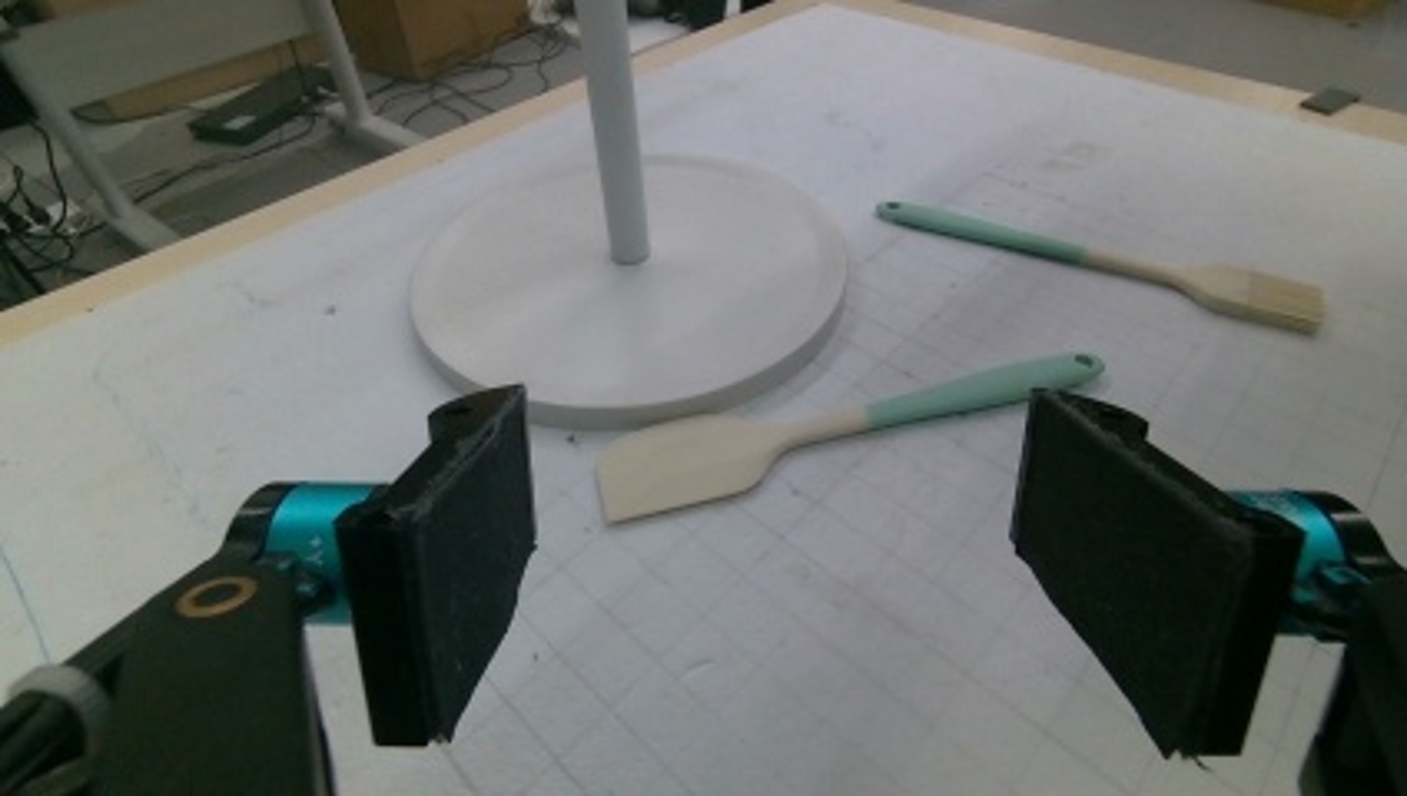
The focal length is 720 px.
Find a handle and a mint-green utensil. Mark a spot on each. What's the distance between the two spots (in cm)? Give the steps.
Handle: pixel (1003, 386), depth: about 28.5 cm
Mint-green utensil: pixel (695, 459), depth: about 26.9 cm
Difference in the image plane: about 12.5 cm
Depth difference = 28.5 - 26.9 = 1.6 cm
Distance = sqrt(difference in the image plane^2 + depth difference^2) = sqrt(12.5^2 + 1.6^2) = 12.6 cm
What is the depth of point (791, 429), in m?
0.277
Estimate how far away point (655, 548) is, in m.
0.244
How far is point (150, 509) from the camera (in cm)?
26.3
